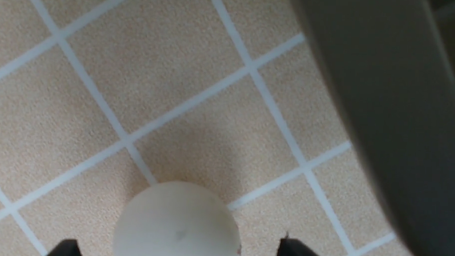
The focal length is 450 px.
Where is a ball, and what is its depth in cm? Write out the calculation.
Location: (177, 242)
Edges: (113, 247), (240, 247)
Size in the image = 240 − 113 = 127 px
Real size ≈ 3.6 cm
Distance = focal length × real size ÷ size in the image = 450 × 3.6 ÷ 127 = 12.8 cm
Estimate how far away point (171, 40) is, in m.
0.139
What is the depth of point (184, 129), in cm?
14.7
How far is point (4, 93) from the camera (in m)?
0.143
